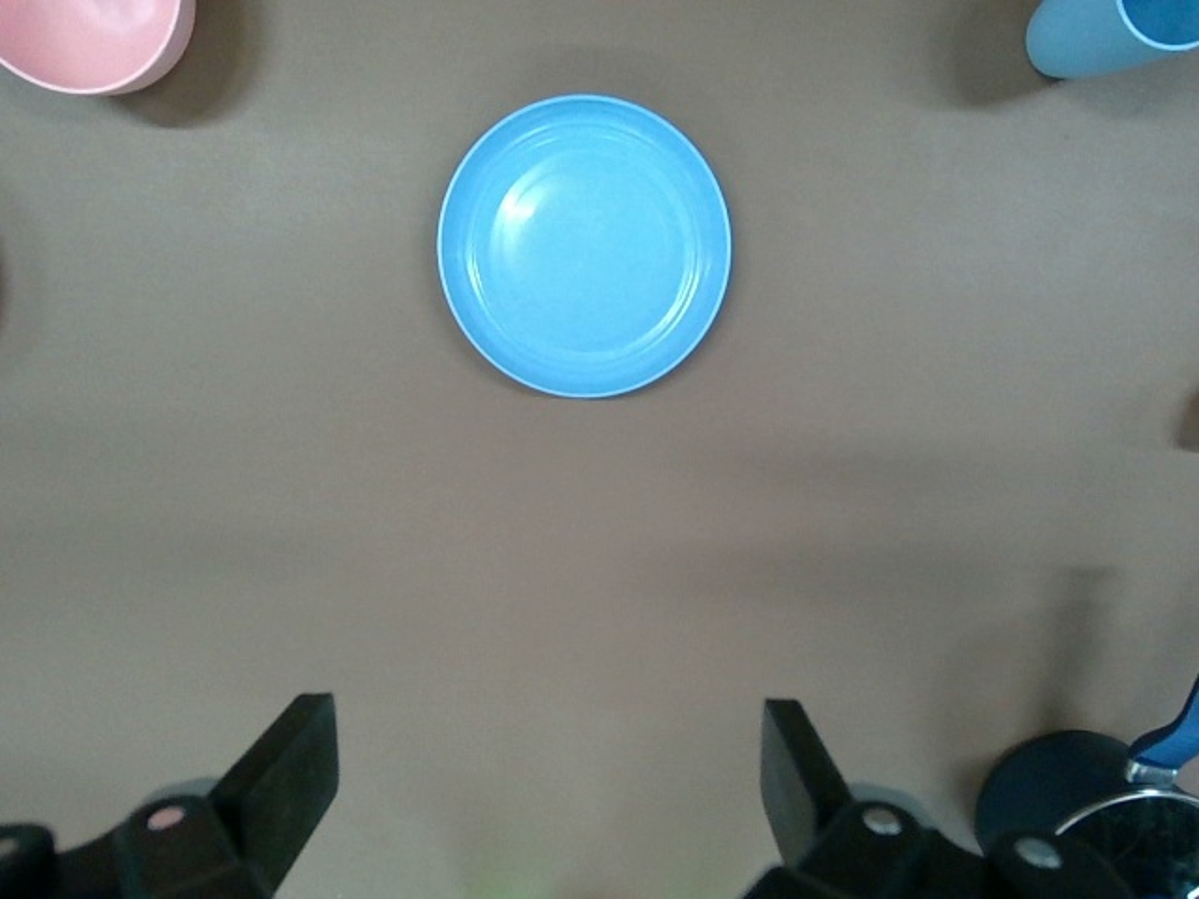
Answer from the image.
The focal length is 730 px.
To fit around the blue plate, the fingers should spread 198 mm.
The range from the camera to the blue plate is 500 mm.
